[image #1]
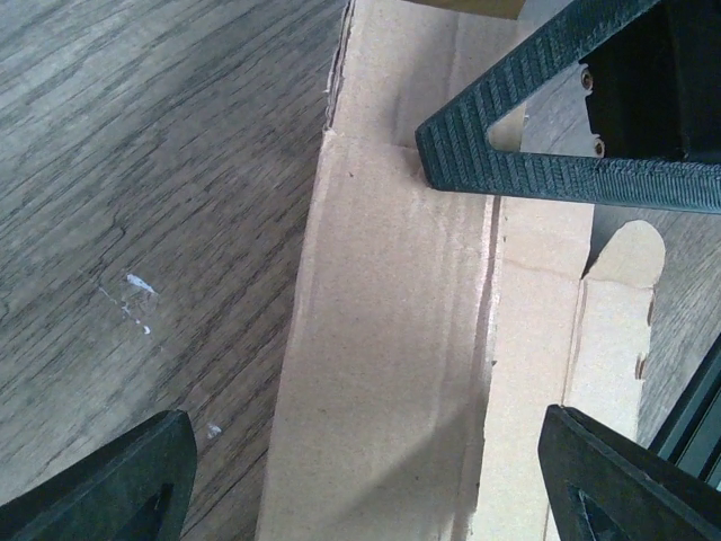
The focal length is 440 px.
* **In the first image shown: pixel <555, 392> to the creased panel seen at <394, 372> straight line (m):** 0.18
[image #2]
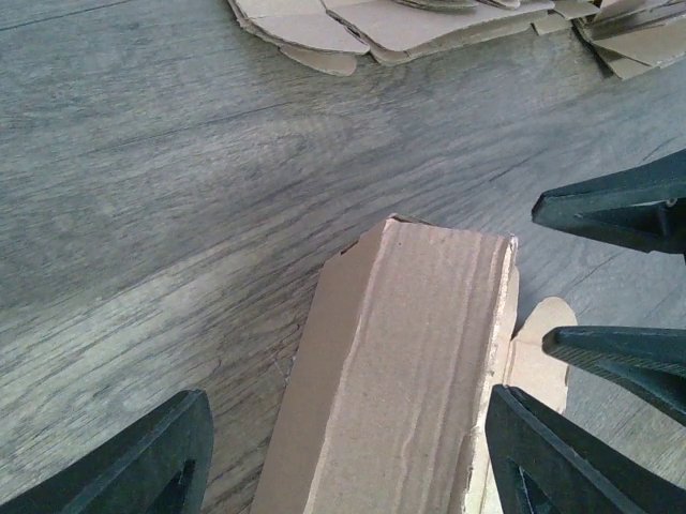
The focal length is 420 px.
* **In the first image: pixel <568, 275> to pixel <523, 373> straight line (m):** 0.06
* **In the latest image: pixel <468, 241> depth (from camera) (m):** 0.15
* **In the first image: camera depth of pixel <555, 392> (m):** 0.24
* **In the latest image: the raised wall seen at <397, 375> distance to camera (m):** 0.14
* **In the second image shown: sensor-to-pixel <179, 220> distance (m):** 0.22
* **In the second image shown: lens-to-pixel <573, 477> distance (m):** 0.06
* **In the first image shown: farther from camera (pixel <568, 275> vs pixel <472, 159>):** pixel <568, 275>
